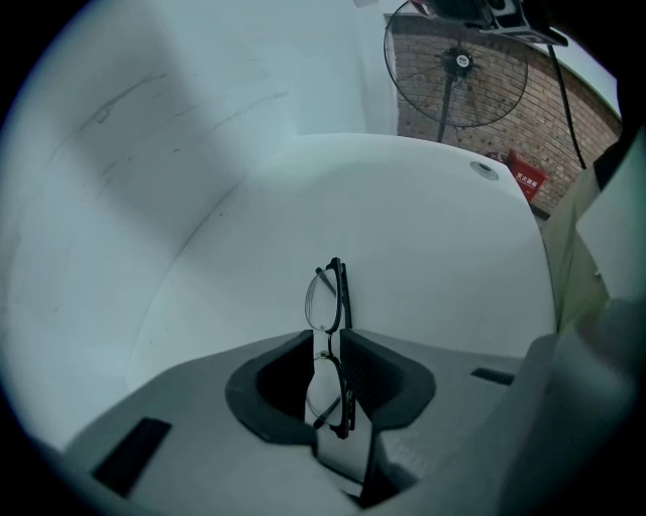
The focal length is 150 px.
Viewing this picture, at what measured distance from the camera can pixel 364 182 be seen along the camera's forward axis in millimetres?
227

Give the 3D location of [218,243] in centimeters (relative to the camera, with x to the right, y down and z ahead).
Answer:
(-17.5, -2.3, 22.5)

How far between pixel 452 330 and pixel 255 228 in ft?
0.910

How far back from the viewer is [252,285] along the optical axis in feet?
0.570

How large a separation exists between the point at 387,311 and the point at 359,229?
10.2cm

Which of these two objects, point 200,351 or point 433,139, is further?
point 433,139

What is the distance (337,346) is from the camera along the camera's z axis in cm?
13.4

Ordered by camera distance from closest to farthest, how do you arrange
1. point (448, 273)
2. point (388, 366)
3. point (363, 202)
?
point (388, 366)
point (448, 273)
point (363, 202)

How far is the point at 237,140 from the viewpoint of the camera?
0.267 meters

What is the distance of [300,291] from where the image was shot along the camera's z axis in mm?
159

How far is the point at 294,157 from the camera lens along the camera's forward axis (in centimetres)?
32.2

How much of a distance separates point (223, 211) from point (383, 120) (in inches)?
53.94

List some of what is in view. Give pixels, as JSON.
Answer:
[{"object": "standing fan", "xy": [456, 62]}]

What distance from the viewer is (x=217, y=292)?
0.178 meters

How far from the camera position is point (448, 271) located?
5.42 inches

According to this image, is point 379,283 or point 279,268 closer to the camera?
point 379,283

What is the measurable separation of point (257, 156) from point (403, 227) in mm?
378

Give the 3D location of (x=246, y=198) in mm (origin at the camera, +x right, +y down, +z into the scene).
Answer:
(-152, -118, 273)
